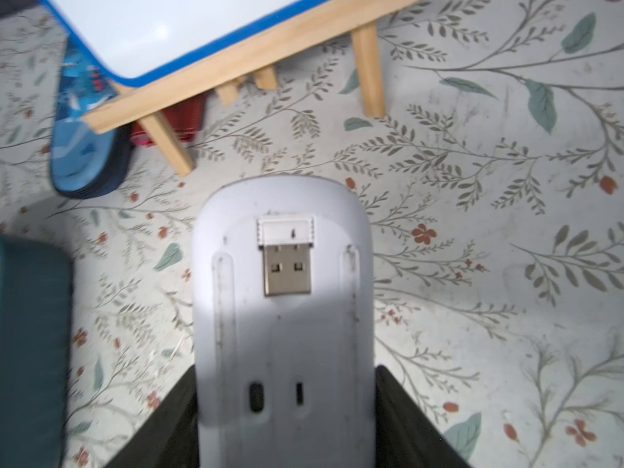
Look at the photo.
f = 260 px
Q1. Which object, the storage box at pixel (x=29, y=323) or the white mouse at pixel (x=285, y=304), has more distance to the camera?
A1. The storage box lies farther out.

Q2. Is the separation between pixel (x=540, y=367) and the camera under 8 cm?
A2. no

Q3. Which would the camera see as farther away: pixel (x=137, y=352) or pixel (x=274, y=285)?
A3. My answer is pixel (x=137, y=352).

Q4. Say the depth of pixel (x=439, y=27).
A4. The camera is 22.0 cm from pixel (x=439, y=27).

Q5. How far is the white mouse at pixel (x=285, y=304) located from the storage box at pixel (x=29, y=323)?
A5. 28.4 cm

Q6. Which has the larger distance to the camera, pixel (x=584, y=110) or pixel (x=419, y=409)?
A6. Pixel (x=584, y=110), I'd say.

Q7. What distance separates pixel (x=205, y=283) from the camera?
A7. About 6.3 cm from the camera.

